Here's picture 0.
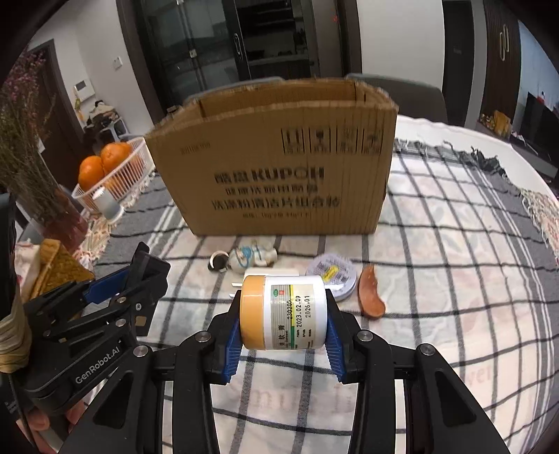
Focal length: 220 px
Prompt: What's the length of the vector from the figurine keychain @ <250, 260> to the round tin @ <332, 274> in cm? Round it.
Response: about 9cm

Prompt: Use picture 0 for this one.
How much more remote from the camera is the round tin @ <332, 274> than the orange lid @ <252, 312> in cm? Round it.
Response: about 11cm

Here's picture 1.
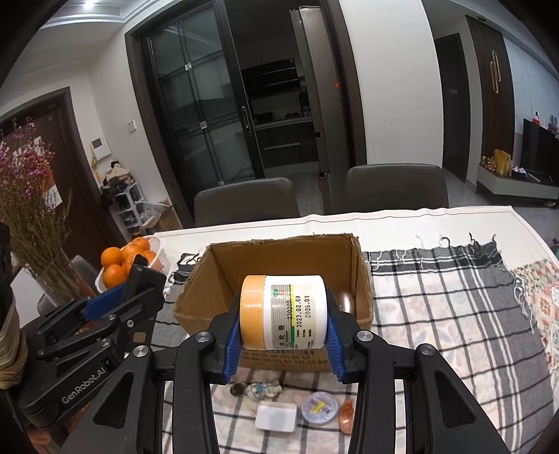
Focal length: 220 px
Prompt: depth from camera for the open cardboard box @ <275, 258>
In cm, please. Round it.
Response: about 34cm

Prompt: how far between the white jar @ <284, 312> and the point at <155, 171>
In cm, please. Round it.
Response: about 188cm

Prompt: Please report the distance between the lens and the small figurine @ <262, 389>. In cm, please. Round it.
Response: about 25cm

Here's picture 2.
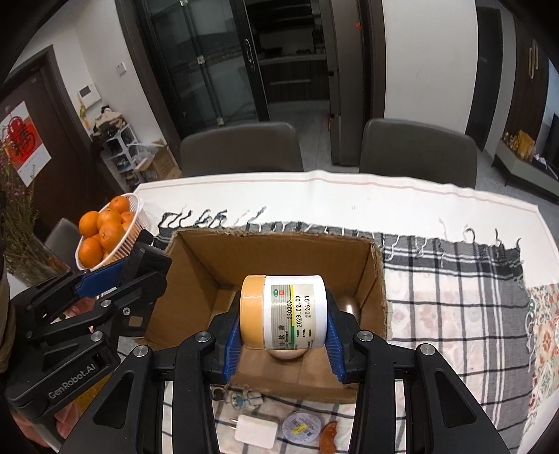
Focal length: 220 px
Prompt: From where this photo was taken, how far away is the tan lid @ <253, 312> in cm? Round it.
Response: about 9cm

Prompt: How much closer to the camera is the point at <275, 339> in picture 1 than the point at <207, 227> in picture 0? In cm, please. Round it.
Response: 17cm

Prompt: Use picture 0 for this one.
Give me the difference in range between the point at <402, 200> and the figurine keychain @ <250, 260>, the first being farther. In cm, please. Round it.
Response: about 5cm

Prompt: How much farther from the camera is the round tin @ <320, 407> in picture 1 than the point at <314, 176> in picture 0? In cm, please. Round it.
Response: 4cm

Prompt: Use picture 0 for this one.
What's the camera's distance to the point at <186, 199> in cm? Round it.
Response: about 22cm

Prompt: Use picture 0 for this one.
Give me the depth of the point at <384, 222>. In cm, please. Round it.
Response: about 25cm

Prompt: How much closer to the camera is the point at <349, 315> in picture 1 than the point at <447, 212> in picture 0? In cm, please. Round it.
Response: 15cm

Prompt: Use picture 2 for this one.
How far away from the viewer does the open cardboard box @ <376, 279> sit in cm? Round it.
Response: about 18cm

